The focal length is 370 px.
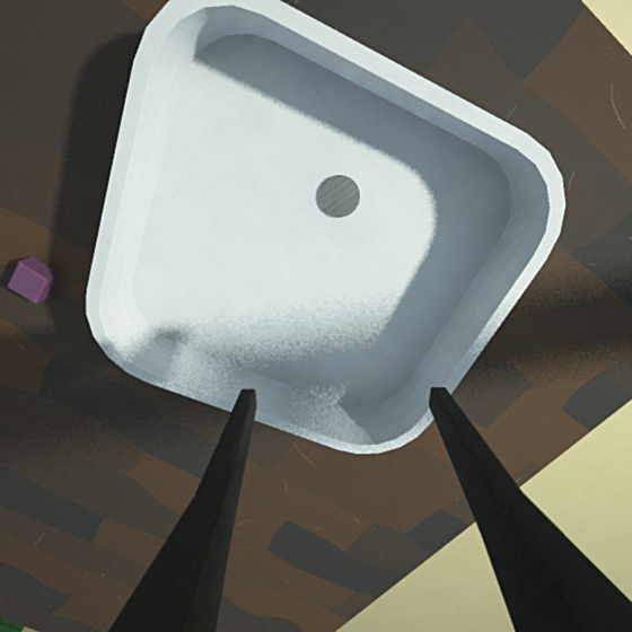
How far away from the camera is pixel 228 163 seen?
202 mm

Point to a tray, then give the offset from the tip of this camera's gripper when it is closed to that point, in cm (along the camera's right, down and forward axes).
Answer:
(260, 242), offset (-4.2, -7.2, 8.4)

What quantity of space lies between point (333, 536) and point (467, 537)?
4.339 ft

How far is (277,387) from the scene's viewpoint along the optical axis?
9.84 inches

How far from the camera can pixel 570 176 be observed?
8.08 inches

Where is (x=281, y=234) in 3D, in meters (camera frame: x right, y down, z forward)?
(-0.020, -0.047, 0.217)

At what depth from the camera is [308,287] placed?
9.03 inches

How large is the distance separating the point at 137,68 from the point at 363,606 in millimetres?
453

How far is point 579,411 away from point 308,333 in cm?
20.3

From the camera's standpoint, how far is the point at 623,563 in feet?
4.63

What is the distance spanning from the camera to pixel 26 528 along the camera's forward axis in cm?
32.3

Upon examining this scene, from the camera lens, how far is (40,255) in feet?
0.74

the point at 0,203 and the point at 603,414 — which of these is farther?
the point at 603,414

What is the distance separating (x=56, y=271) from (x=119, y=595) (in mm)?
324

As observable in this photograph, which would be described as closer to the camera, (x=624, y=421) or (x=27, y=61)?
(x=27, y=61)

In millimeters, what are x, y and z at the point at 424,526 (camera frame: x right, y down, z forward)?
(92, 178, 317)

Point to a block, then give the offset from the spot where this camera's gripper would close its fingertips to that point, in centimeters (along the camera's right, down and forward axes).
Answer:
(33,280), offset (-17.5, -5.0, 8.4)

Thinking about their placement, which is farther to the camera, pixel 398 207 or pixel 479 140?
pixel 398 207

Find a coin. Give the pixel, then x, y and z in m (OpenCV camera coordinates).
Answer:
(340, 195), at (0.013, -0.066, 0.206)

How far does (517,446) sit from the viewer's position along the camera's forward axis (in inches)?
11.07
